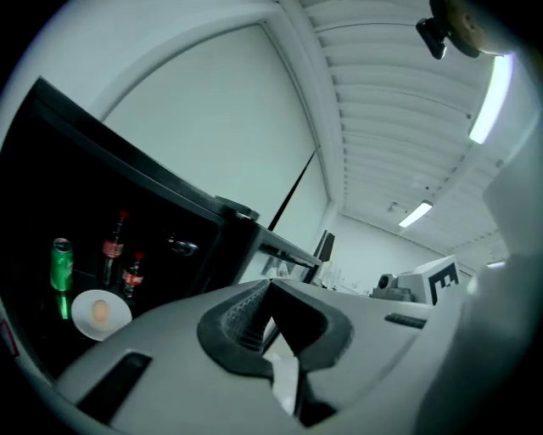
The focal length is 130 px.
Measured from the camera, point [349, 163] is 204 cm away.
Straight-line distance, point [349, 163] to point [366, 202]: 130 cm.
Between point [305, 144] and point [366, 226], the one more in the foreground is point [305, 144].
Comparing how far point [301, 169] and point [369, 195] are from the camera, the nearer is point [301, 169].
